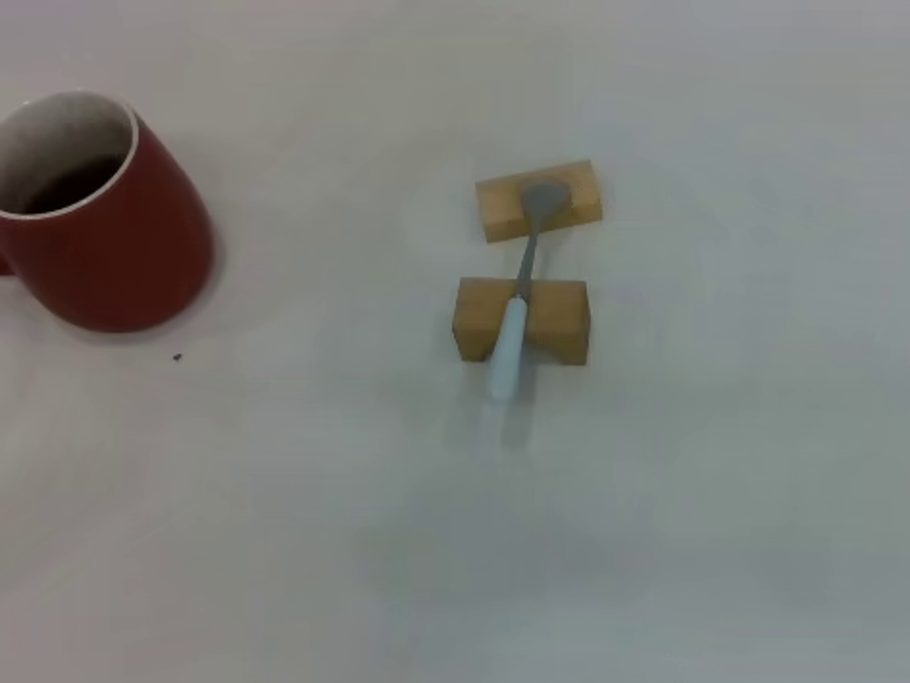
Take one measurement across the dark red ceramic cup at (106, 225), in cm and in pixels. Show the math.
Actual span ≈ 10.9 cm
Edge pixels: (106, 99), (106, 329)
Span in the image = 329 - 99 = 230 px
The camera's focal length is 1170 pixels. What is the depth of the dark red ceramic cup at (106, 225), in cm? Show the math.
Distance = focal length · actual span / span in the image = 1170 · 10.9 / 230 = 55.4 cm
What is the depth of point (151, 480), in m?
0.552
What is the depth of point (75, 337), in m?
0.593
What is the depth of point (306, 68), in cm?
67.4
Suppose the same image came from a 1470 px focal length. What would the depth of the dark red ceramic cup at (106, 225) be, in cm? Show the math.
Distance = focal length · actual span / span in the image = 1470 · 10.9 / 230 = 69.7 cm
